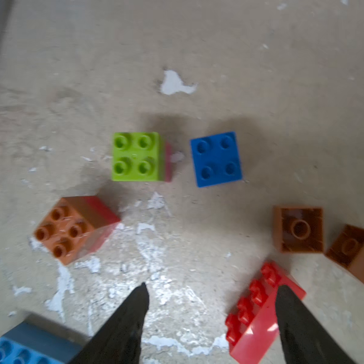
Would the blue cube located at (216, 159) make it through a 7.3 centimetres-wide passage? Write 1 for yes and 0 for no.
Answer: 1
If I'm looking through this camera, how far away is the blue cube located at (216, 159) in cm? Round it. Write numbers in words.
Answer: fourteen centimetres
